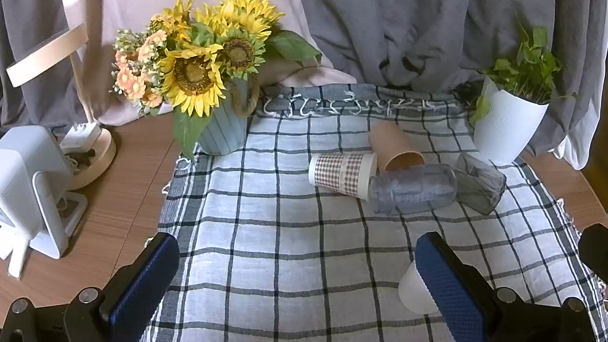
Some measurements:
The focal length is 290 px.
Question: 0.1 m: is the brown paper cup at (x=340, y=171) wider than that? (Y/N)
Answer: N.

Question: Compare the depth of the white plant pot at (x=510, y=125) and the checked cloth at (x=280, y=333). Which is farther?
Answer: The white plant pot.

